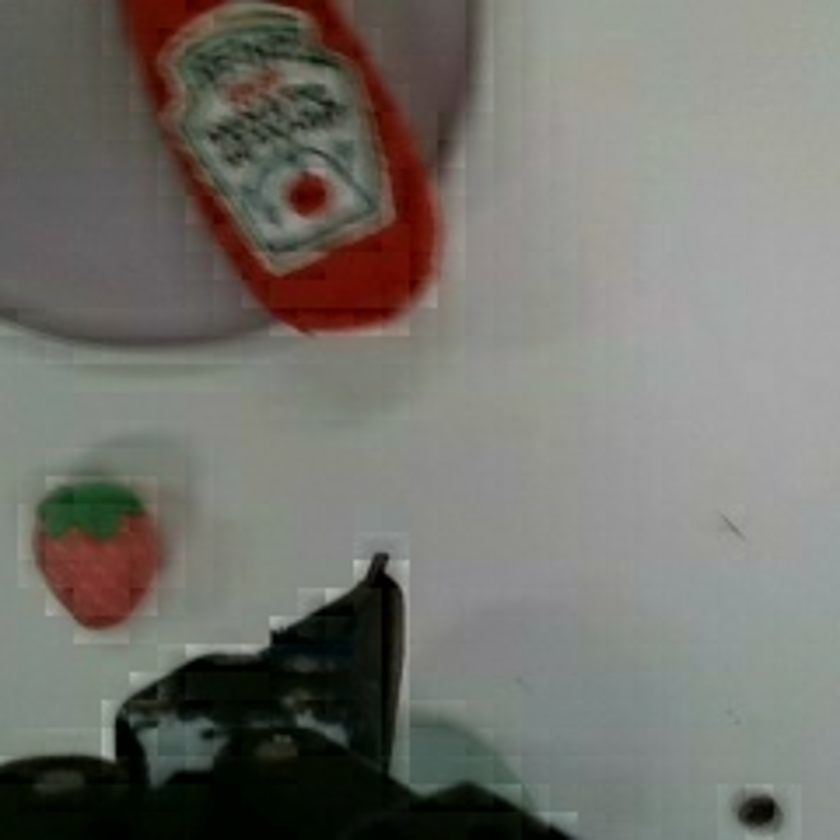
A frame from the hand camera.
**I'd like to know the width of the strawberry. Tell me briefly.**
Looks like 1.6 in.

